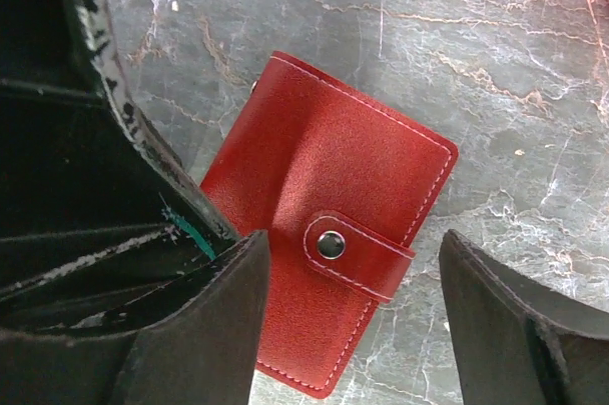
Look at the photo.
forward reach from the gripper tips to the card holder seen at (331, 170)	0.019 m.
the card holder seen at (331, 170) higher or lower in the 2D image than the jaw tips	Higher.
